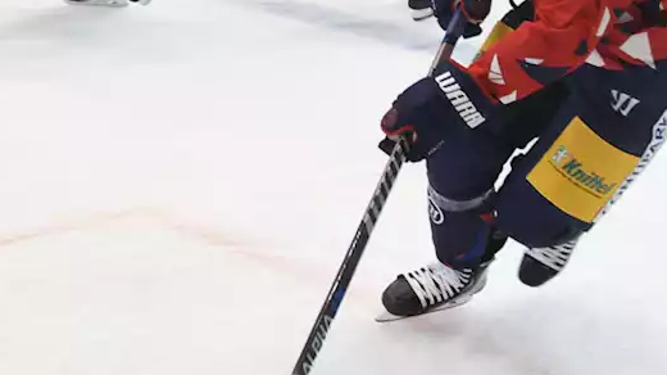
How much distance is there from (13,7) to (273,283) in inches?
93.4

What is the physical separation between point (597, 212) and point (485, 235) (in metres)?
0.20

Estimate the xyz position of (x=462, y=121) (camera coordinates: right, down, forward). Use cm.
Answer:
(18, -9, 240)

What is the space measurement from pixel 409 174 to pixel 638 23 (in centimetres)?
113

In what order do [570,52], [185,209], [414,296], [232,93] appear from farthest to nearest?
[232,93], [185,209], [414,296], [570,52]

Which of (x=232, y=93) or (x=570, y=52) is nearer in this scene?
(x=570, y=52)

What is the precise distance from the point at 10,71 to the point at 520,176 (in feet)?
6.59

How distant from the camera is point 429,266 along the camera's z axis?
2.80 metres

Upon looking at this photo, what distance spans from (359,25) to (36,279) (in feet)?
7.02

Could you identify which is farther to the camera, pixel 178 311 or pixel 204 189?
pixel 204 189

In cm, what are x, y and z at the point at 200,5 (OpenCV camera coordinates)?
(-39, -53, 511)

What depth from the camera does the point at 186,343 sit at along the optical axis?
2.66 metres

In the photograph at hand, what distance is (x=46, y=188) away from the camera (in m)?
3.42

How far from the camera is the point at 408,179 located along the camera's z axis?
354 centimetres

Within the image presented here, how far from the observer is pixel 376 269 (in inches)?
120

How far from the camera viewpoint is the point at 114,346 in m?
2.64

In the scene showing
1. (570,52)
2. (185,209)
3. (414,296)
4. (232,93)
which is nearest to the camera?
(570,52)

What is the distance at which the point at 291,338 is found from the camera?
2.69m

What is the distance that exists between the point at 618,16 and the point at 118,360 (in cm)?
88

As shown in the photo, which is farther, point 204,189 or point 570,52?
point 204,189

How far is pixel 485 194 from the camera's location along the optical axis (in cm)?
274

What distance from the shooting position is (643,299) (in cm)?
291

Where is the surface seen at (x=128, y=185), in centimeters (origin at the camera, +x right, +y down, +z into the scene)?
(-40, 0, 344)
